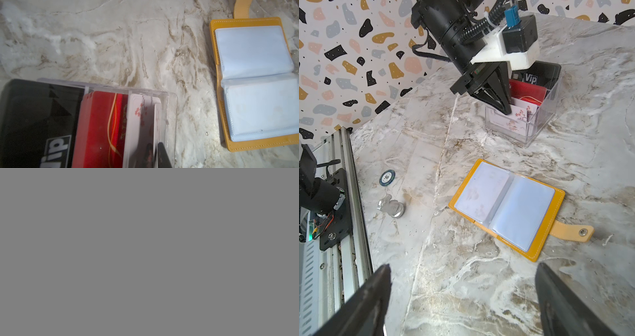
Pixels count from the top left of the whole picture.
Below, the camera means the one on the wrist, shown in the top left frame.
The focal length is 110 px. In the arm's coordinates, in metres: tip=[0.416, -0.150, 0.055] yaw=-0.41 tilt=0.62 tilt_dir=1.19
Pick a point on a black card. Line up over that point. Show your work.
Black card: at (33, 129)
Going straight down, the gripper lands at: (154, 137)
Gap right in the picture: about -0.079 m
Gap up in the picture: about 0.023 m
Picture right, in the arm's axes = (cos(yaw), sin(yaw)) = (cos(-0.41), sin(-0.41)) = (0.917, -0.399)
Picture up, in the arm's axes = (-sin(yaw), cos(yaw)) = (0.399, 0.917)
Move = gap right * picture right + gap up * picture up = -0.079 * (0.917, -0.399) + 0.023 * (0.399, 0.917) = (-0.063, 0.053) m
Target = tip + move = (0.416, -0.150) + (-0.063, 0.053) = (0.353, -0.097) m
Distance to move = sqrt((-0.063)^2 + 0.053^2) = 0.082 m
Already lined up (within 0.02 m)? 0.082 >= 0.02, so no
